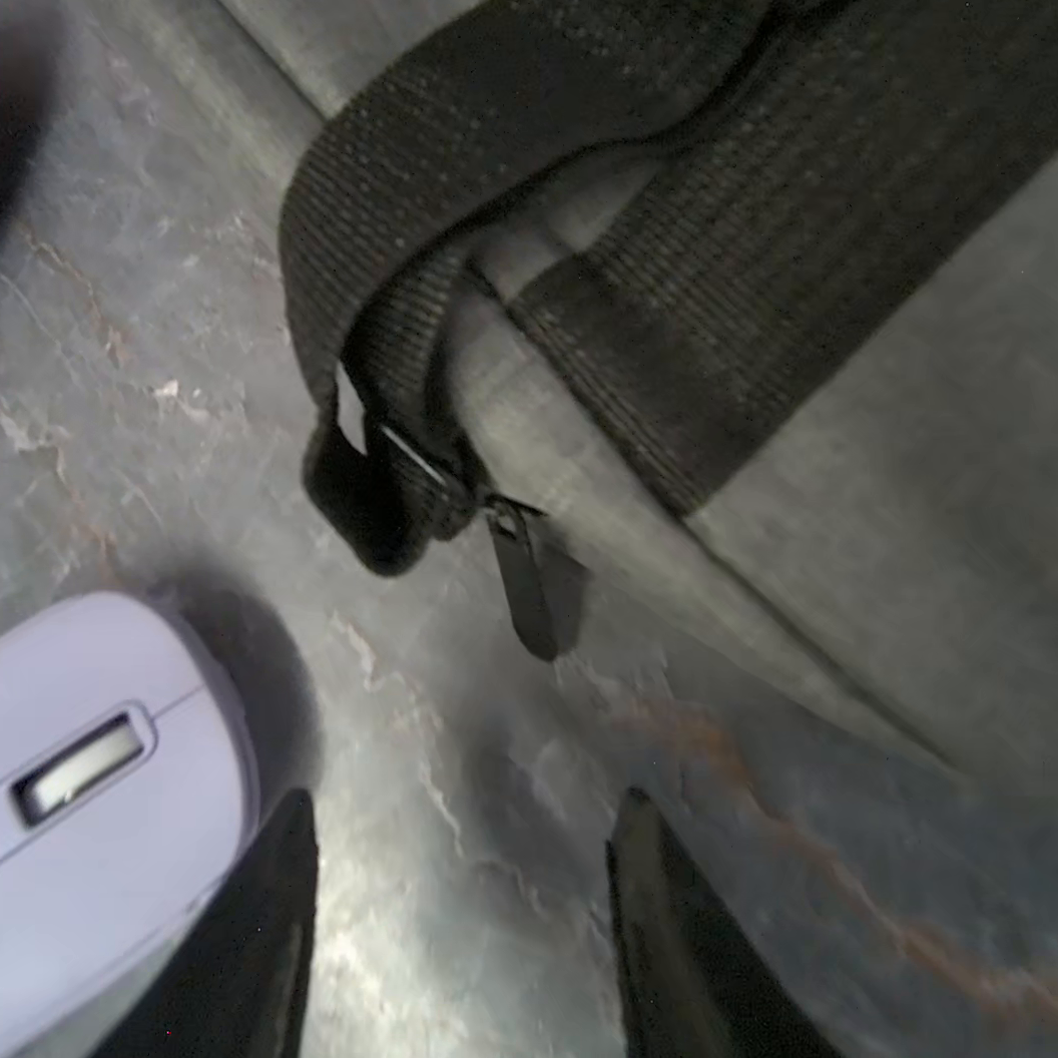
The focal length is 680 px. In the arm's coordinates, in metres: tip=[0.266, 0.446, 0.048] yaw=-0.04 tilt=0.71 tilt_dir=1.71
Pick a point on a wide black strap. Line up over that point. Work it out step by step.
Wide black strap: pixel (588, 59)
Where the gripper would land: (477, 793)
Gap right in the picture ≈ 0.022 m
Gap up in the picture ≈ 0.098 m
Picture right, in the arm's axes = (cos(yaw), sin(yaw)) = (cos(-0.04), sin(-0.04)) = (0.999, -0.040)
Picture up, in the arm's axes = (-sin(yaw), cos(yaw)) = (0.040, 0.999)
Move = gap right × picture right + gap up × picture up = 0.022 × (0.999, -0.040) + 0.098 × (0.040, 0.999) = (0.026, 0.097) m
Goal = tip + move = (0.266, 0.446) + (0.026, 0.097) = (0.292, 0.543) m
Length of the move = √(0.026² + 0.097²) = 0.100 m
Lined up already (within 0.02 m)? 0.100 ≥ 0.02, so no
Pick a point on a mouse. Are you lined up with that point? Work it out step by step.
Mouse: pixel (27, 832)
Where the gripper would land: (477, 793)
Gap right in the picture ≈ -0.068 m
Gap up in the picture ≈ -0.003 m
Picture right, in the arm's axes = (cos(yaw), sin(yaw)) = (cos(-0.04), sin(-0.04)) = (0.999, -0.040)
Picture up, in the arm's axes = (-sin(yaw), cos(yaw)) = (0.040, 0.999)
Move = gap right × picture right + gap up × picture up = -0.068 × (0.999, -0.040) + (-0.003) × (0.040, 0.999) = (-0.068, 0.000) m
Goal = tip + move = (0.266, 0.446) + (-0.068, 0.000) = (0.198, 0.446) m
Length of the move = √((-0.068)² + 0.000²) = 0.068 m
Lined up (within 0.02 m)? 0.068 ≥ 0.02, so no
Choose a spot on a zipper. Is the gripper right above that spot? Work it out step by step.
Zipper: pixel (508, 519)
Where the gripper would land: (477, 793)
Gap right in the picture ≈ 0.009 m
Gap up in the picture ≈ 0.042 m
Picture right, in the arm's axes = (cos(yaw), sin(yaw)) = (cos(-0.04), sin(-0.04)) = (0.999, -0.040)
Picture up, in the arm's axes = (-sin(yaw), cos(yaw)) = (0.040, 0.999)
Move = gap right × picture right + gap up × picture up = 0.009 × (0.999, -0.040) + 0.042 × (0.040, 0.999) = (0.011, 0.042) m
Goal = tip + move = (0.266, 0.446) + (0.011, 0.042) = (0.277, 0.488) m
Length of the move = √(0.011² + 0.042²) = 0.043 m
Lined up (within 0.02 m)? 0.043 ≥ 0.02, so no
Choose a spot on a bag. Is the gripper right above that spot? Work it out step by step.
Bag: pixel (963, 498)
Where the gripper would land: (477, 793)
Gap right in the picture ≈ 0.067 m
Gap up in the picture ≈ 0.043 m
Picture right, in the arm's axes = (cos(yaw), sin(yaw)) = (cos(-0.04), sin(-0.04)) = (0.999, -0.040)
Picture up, in the arm's axes = (-sin(yaw), cos(yaw)) = (0.040, 0.999)
Move = gap right × picture right + gap up × picture up = 0.067 × (0.999, -0.040) + 0.043 × (0.040, 0.999) = (0.069, 0.040) m
Goal = tip + move = (0.266, 0.446) + (0.069, 0.040) = (0.335, 0.486) m
Length of the move = √(0.069² + 0.040²) = 0.080 m
Lined up (within 0.02 m)? 0.080 ≥ 0.02, so no
